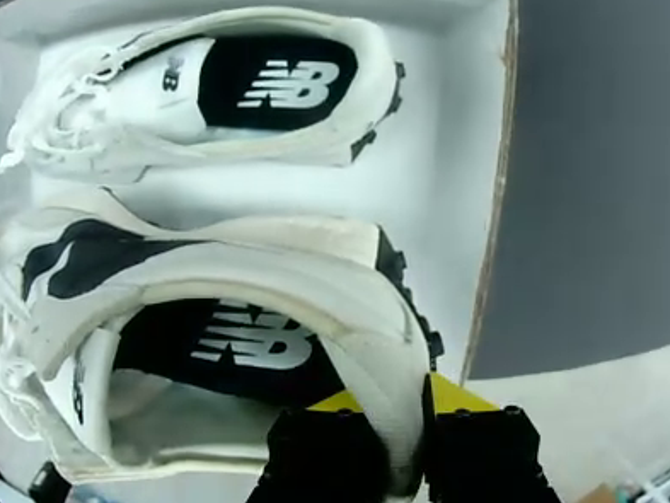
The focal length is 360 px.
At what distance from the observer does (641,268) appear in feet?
0.956

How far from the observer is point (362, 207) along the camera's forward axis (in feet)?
0.851

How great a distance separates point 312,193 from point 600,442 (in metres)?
2.444

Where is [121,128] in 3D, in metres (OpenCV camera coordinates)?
(-0.116, -0.062, 0.160)

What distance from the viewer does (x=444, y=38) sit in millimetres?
221

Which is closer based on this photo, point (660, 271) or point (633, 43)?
point (633, 43)

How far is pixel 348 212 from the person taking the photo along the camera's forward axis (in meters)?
0.261

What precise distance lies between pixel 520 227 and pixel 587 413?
1.947m

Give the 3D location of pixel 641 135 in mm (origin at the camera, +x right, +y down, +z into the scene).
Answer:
(301, -118, 249)

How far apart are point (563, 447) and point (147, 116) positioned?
227.7cm

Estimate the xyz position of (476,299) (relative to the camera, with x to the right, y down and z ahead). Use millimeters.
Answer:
(74, 26, 179)

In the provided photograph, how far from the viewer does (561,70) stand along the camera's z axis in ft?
0.768

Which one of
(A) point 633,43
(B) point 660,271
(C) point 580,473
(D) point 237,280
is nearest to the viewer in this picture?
(D) point 237,280

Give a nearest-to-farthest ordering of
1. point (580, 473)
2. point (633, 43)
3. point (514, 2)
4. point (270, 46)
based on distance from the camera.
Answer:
point (514, 2) < point (270, 46) < point (633, 43) < point (580, 473)

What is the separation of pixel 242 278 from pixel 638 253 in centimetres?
39.5

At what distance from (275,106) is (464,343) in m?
0.176

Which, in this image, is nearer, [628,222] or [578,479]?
[628,222]

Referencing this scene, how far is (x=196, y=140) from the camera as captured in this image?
0.169 metres

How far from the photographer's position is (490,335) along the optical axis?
0.988 feet

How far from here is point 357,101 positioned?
144 mm

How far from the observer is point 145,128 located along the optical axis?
0.158 m

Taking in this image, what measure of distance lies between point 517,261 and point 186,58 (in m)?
0.286

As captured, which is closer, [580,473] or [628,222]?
[628,222]
